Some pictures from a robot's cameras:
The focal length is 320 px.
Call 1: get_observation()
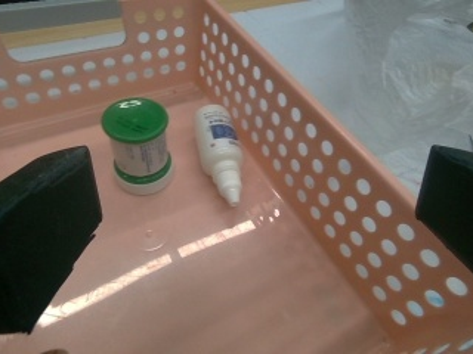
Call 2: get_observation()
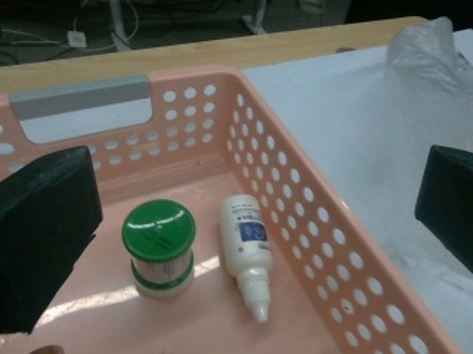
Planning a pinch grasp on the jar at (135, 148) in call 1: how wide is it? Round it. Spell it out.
Three centimetres.
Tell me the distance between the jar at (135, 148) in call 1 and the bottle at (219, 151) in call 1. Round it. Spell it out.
Six centimetres.
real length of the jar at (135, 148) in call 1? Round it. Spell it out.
Six centimetres.
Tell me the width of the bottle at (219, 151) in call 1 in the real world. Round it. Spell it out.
Three centimetres.
